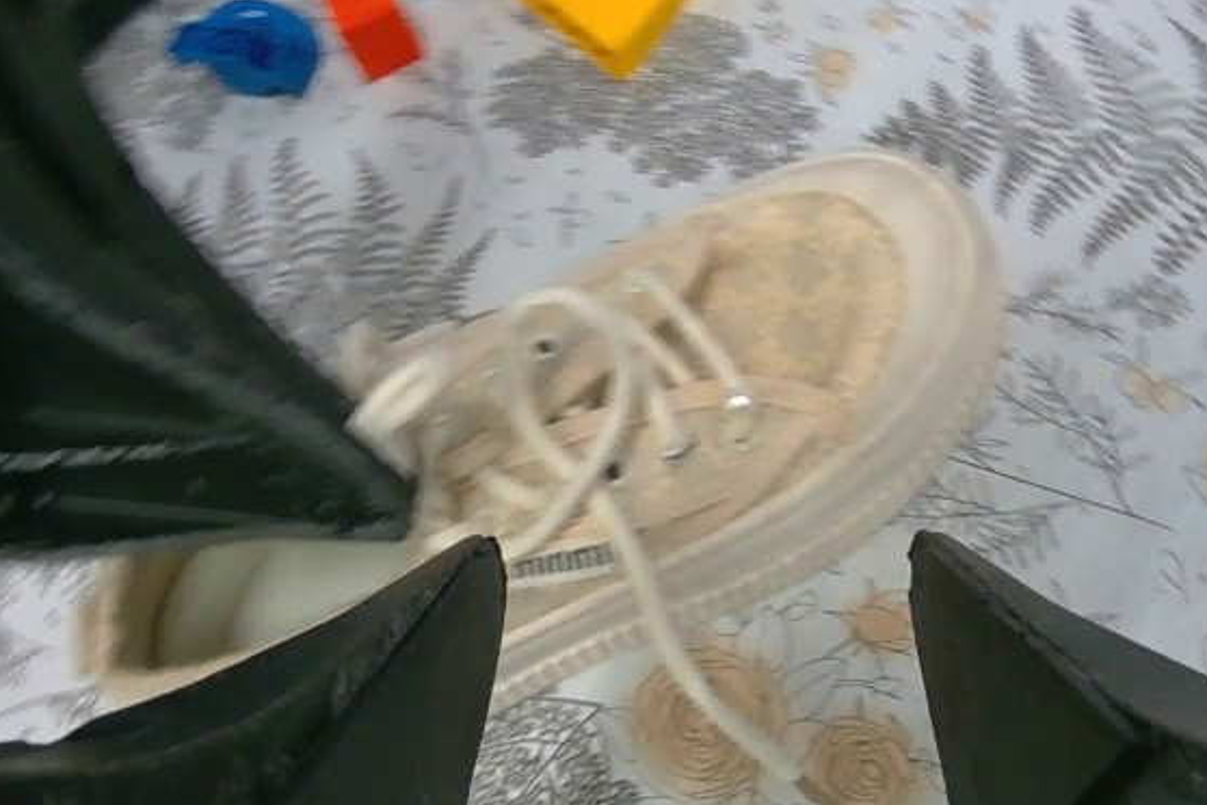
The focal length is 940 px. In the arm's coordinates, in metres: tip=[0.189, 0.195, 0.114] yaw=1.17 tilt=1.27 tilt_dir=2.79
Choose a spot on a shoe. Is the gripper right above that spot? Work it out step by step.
Shoe: pixel (678, 425)
Where the gripper would land: (770, 667)
Gap right in the image ≈ -0.014 m
Gap up in the image ≈ 0.045 m
Image right, in the arm's axes = (cos(yaw), sin(yaw)) = (cos(1.17), sin(1.17)) = (0.390, 0.921)
Image up, in the arm's axes = (-sin(yaw), cos(yaw)) = (-0.921, 0.390)
Move = gap right × image right + gap up × image up = -0.014 × (0.390, 0.921) + 0.045 × (-0.921, 0.390) = (-0.047, 0.005) m
Target = tip + move = (0.189, 0.195) + (-0.047, 0.005) = (0.142, 0.200) m
Length of the move = √((-0.047)² + 0.005²) = 0.047 m
Lined up (within 0.02 m)? 0.047 ≥ 0.02, so no
